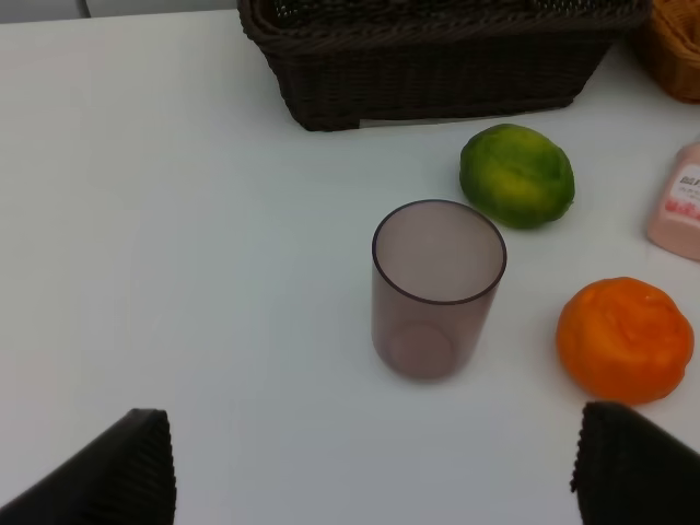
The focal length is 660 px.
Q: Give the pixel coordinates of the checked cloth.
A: I can't tell, because I don't see any checked cloth.
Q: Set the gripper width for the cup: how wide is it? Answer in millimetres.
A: The estimated width of the cup is 64 mm.
